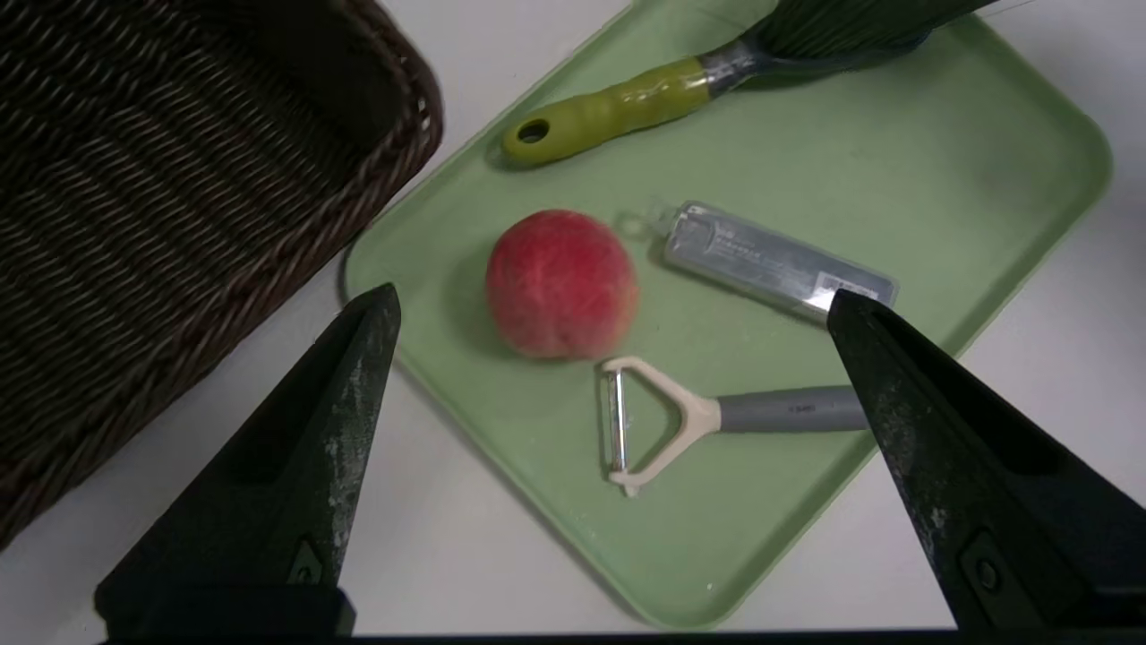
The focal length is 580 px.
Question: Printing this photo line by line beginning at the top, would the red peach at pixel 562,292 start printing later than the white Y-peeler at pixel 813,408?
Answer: No

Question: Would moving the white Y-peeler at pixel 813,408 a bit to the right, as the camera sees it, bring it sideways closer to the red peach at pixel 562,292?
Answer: No

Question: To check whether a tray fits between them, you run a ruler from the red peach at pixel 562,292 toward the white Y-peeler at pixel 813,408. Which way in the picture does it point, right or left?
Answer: Right

